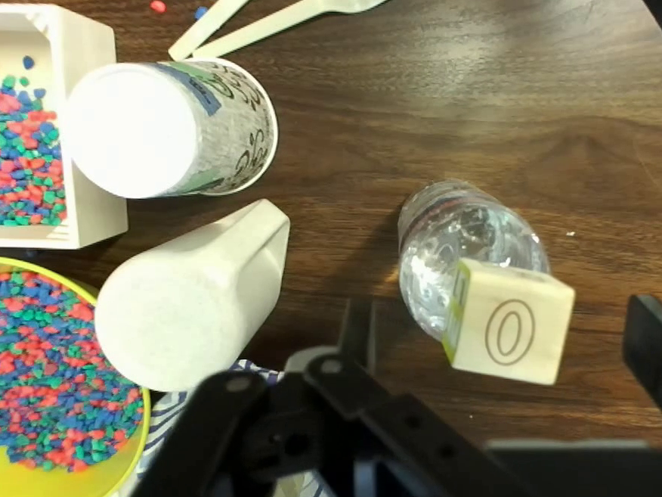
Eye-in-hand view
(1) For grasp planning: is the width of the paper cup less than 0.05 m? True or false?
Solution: false
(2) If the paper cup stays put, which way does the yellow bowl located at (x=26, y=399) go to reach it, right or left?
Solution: right
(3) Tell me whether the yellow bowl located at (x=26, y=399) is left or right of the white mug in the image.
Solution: left
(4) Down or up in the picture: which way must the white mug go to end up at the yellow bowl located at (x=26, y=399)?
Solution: down
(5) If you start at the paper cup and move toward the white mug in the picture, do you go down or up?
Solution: down
